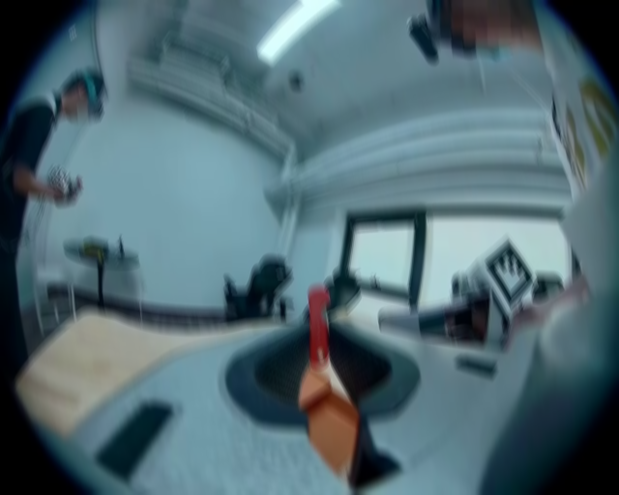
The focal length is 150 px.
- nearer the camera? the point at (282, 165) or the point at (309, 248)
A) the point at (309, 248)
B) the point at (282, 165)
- A) the point at (309, 248)
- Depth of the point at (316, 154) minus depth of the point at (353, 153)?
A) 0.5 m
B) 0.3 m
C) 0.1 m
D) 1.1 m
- D) 1.1 m
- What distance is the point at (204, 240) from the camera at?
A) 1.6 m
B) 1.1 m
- A) 1.6 m
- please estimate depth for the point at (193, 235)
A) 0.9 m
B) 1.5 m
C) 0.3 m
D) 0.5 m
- B) 1.5 m
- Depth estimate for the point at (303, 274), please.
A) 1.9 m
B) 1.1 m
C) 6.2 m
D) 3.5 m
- A) 1.9 m
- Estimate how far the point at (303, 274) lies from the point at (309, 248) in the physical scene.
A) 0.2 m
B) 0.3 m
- B) 0.3 m
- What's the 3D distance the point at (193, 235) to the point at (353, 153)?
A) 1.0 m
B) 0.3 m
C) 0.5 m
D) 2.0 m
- D) 2.0 m
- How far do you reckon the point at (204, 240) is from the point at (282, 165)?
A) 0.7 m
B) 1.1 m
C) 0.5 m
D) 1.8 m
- D) 1.8 m
